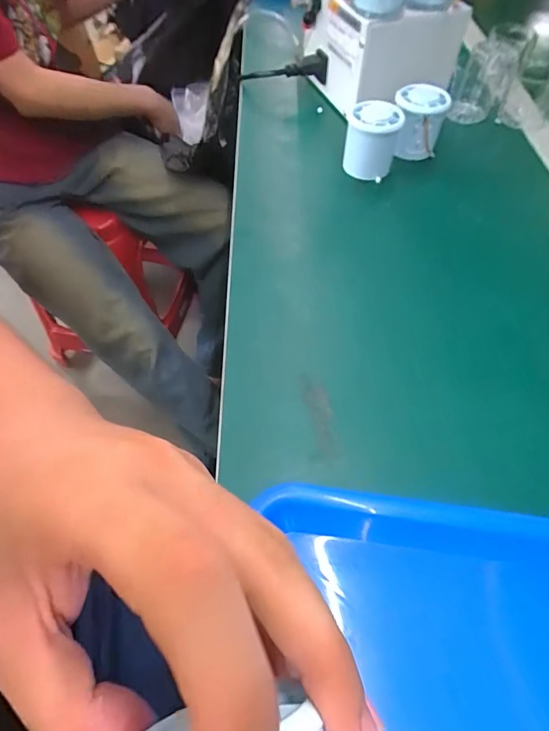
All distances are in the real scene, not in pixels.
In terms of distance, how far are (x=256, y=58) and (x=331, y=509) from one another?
0.778 metres

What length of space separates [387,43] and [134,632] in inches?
22.34

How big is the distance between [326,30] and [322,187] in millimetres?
234

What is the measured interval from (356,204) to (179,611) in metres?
0.443

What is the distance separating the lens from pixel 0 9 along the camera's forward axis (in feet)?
1.869

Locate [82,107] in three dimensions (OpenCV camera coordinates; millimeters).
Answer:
(-312, -421, 677)

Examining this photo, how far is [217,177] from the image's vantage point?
0.770m

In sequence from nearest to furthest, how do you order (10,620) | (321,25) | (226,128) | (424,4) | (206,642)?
(206,642) < (10,620) < (424,4) < (321,25) < (226,128)

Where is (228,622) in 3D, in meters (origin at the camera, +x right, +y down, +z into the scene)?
(-0.010, 0.053, 0.086)

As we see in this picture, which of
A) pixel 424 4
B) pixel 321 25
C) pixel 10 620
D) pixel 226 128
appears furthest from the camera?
pixel 226 128

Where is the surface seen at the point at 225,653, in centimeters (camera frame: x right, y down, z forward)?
(-1.0, 5.8, 8.3)

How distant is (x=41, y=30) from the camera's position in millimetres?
645

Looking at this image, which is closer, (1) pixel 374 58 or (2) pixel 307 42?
(1) pixel 374 58

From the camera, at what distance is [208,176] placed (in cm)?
77.3

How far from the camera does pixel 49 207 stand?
2.438 feet

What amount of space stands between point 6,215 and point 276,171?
496 millimetres

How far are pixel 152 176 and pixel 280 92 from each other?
0.328 metres

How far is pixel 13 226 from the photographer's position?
2.284 feet

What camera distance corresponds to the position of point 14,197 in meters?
0.720

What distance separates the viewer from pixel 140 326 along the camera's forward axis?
2.665 ft

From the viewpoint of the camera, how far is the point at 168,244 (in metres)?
0.862

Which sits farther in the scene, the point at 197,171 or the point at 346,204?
the point at 197,171

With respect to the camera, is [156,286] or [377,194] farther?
[156,286]
